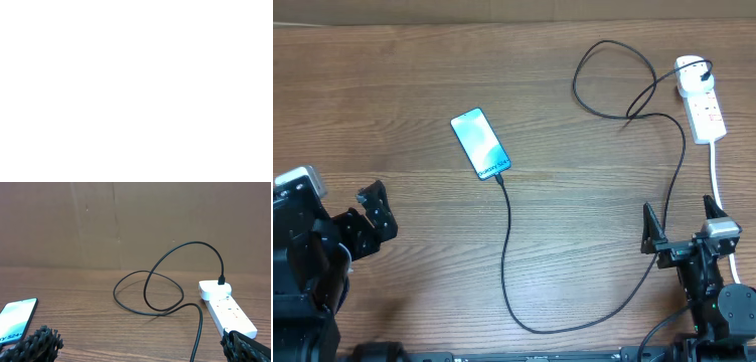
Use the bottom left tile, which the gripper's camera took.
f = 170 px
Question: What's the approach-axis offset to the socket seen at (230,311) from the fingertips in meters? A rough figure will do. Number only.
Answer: 0.23

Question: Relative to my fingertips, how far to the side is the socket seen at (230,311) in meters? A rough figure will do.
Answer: 0.18 to the right

